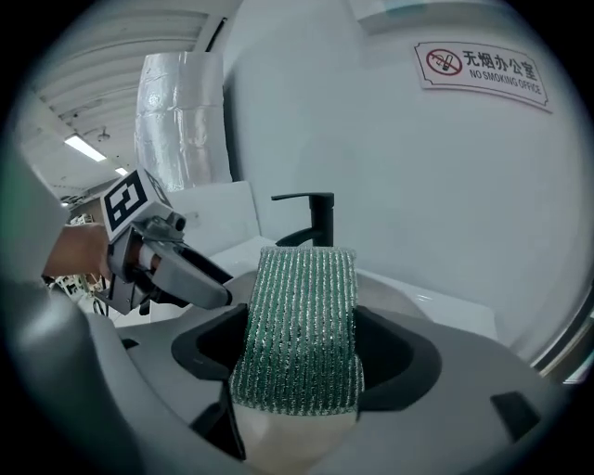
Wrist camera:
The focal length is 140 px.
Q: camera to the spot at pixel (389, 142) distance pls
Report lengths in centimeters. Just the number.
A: 20.1
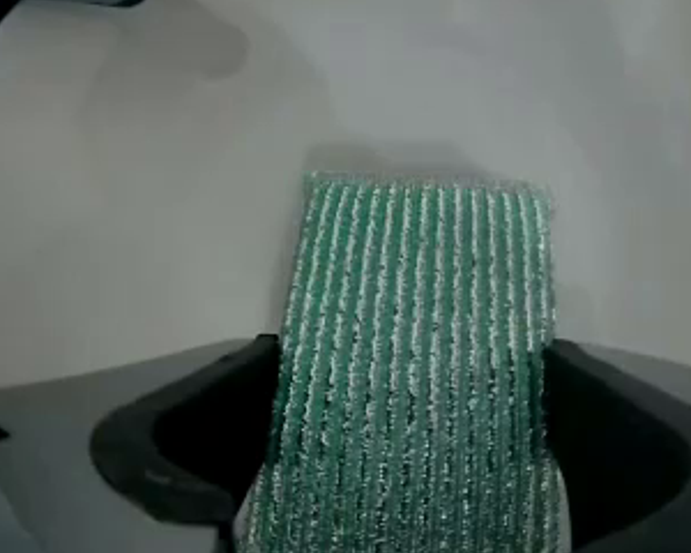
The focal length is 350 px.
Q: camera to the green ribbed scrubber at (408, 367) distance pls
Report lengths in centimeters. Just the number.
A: 8.8
